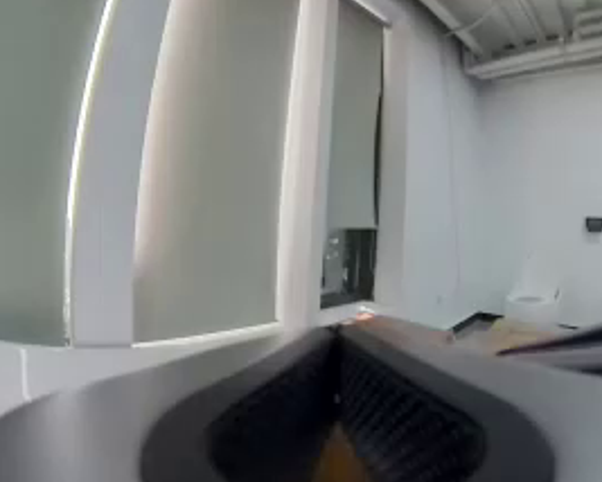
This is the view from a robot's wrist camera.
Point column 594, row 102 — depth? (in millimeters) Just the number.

2161

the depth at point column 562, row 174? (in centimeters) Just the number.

247.0

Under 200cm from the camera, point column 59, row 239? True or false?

true

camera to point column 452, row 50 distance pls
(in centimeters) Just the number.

248.6

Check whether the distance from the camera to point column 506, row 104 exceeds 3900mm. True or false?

false

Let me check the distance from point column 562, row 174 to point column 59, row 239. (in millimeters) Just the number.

3495

